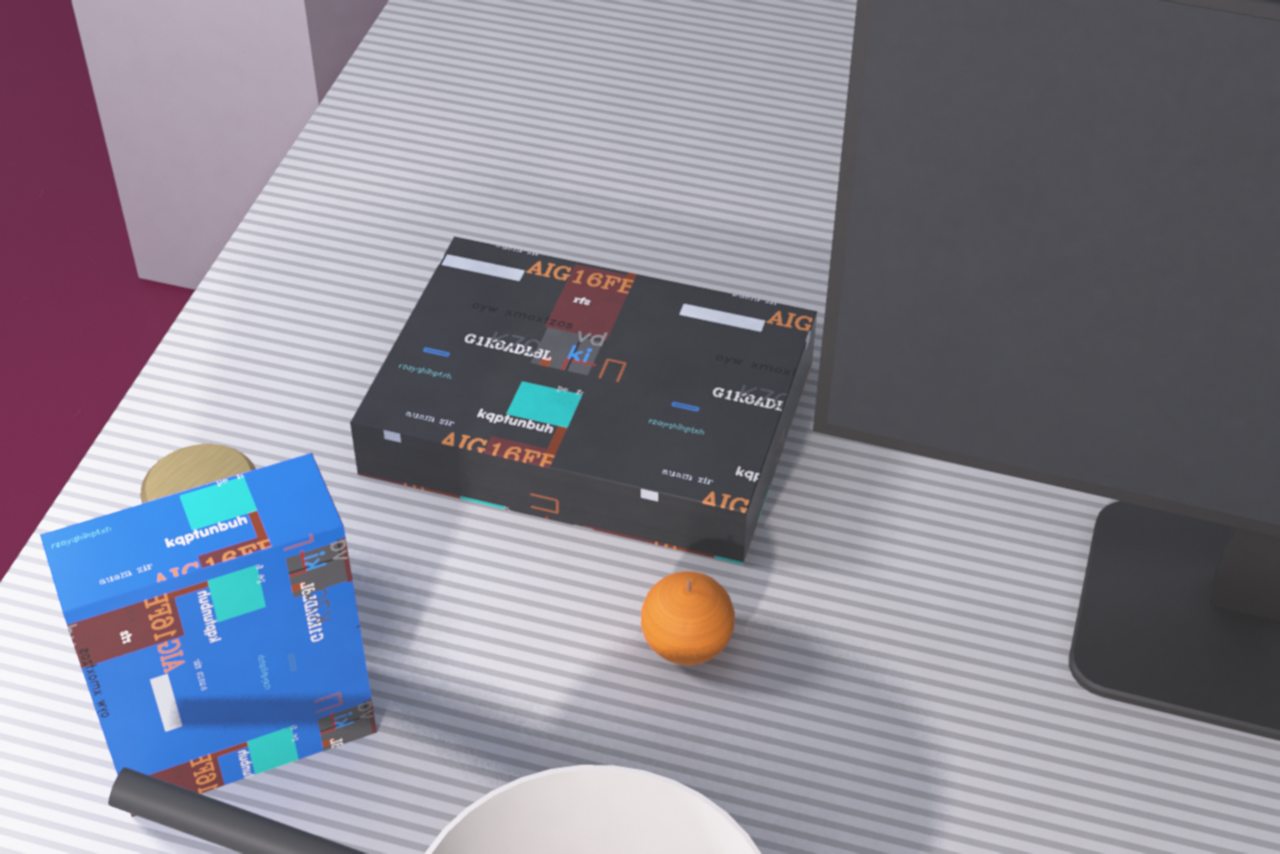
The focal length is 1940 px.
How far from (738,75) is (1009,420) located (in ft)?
1.961

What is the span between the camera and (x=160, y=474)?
1227 millimetres

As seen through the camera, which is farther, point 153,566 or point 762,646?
point 762,646

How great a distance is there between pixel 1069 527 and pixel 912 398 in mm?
197

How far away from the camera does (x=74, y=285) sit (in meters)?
2.609

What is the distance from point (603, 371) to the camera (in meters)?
1.371

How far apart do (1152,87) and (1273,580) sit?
0.393 meters

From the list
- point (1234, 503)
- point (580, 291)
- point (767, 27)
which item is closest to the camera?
point (1234, 503)

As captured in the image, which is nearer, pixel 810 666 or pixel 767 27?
pixel 810 666

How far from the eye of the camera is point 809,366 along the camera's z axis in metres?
1.443

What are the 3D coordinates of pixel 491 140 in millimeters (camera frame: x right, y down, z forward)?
(-125, -242, 1639)

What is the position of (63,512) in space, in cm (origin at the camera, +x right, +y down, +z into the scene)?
(-40.1, 5.9, 135.0)

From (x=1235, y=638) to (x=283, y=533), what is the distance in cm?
62.3

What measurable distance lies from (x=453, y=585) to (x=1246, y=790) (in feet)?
1.724

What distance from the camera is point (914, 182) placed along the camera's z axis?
110.3 centimetres

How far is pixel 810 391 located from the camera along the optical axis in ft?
4.713

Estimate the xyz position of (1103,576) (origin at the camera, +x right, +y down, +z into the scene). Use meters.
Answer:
(0.311, 0.100, 1.304)

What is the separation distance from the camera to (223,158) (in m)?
2.410

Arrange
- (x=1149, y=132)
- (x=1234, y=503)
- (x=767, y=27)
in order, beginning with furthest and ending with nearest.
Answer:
(x=767, y=27)
(x=1234, y=503)
(x=1149, y=132)

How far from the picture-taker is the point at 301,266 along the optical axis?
5.014 feet

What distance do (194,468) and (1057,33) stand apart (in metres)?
0.594

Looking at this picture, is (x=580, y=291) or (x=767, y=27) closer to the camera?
(x=580, y=291)

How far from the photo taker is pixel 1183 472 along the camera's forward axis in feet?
3.929
